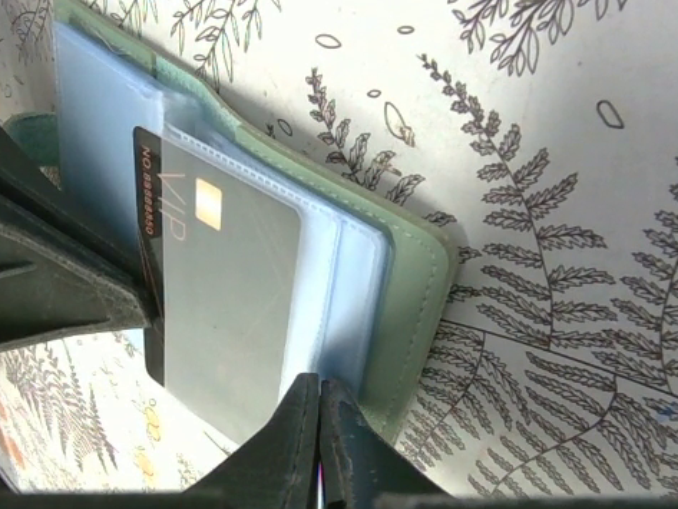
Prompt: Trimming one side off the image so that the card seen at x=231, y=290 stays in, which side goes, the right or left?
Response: Right.

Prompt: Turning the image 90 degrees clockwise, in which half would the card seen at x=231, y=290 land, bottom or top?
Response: Top.

